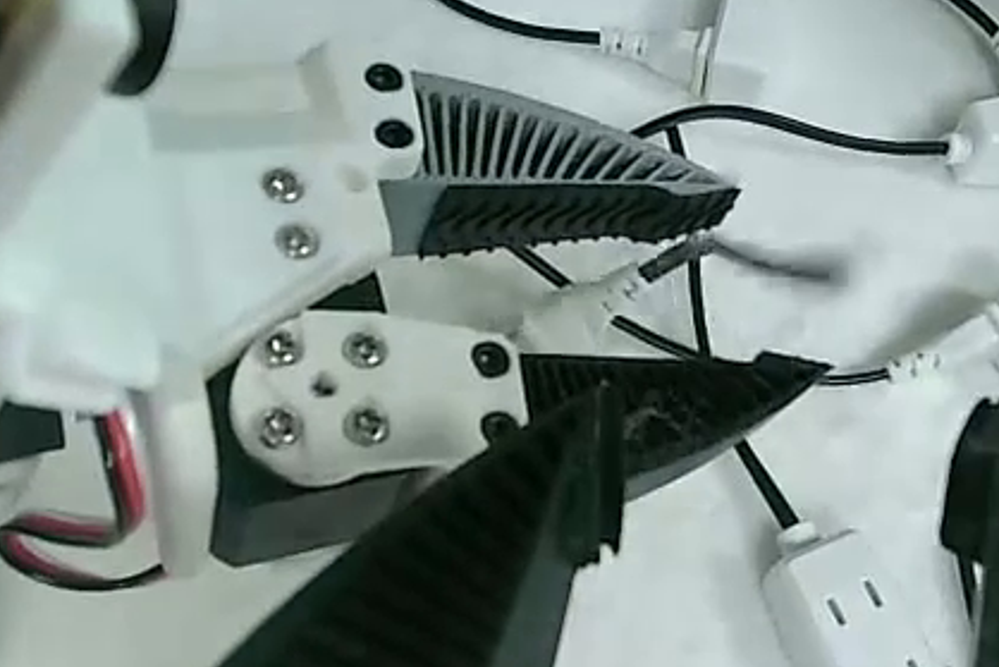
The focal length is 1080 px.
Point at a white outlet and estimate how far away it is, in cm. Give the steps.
Pixel: (856, 622)
Opposite edges: (785, 652), (899, 598)
Size in pixels = √((899 - 785)² + (652 - 598)²) = 126 px
True size ≈ 3.4 cm
Depth = focal length × true size / size in pixels = 1080 × 3.4 / 126 = 29.1 cm
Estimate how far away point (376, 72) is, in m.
0.166
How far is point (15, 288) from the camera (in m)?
0.095
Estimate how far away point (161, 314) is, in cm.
12.7
